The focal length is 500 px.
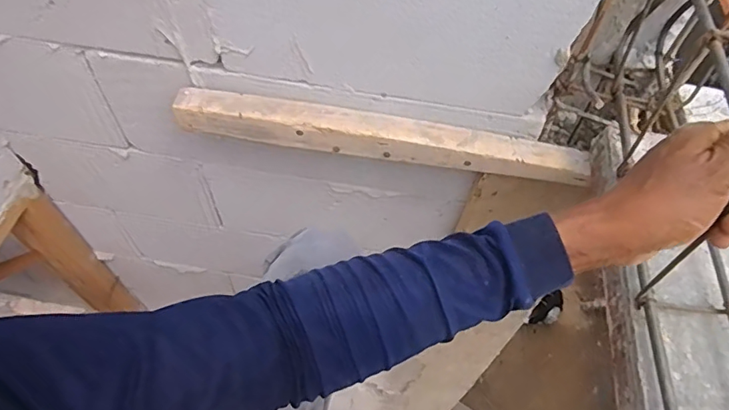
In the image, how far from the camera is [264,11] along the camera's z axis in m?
0.558

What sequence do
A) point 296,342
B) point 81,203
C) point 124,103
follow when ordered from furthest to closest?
point 81,203 → point 124,103 → point 296,342

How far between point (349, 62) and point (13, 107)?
0.565 meters

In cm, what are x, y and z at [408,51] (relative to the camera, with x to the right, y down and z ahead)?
(5.1, -17.6, 57.5)

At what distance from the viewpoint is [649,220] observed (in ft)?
1.043

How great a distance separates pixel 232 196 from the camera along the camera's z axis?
0.881m

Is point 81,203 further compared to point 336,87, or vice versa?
point 81,203

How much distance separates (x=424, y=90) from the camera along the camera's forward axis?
0.617 meters

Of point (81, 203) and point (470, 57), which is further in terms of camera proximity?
point (81, 203)

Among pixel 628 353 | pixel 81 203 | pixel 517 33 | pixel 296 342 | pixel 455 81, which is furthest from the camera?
pixel 81 203

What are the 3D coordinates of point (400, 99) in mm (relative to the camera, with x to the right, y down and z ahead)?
(45, -133, 633)

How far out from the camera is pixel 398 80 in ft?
2.010

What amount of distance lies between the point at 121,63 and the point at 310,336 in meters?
0.506

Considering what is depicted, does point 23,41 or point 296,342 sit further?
point 23,41

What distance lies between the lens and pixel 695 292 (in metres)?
0.480

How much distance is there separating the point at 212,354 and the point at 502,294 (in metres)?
0.194

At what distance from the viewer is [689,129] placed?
32.9cm

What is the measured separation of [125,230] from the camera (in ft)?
3.603

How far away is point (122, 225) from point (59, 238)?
4.75 inches

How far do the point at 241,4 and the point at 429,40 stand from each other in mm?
214

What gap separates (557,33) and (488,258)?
0.298 metres

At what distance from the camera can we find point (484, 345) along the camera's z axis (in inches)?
49.06

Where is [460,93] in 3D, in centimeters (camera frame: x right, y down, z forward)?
(11.7, -13.7, 61.2)
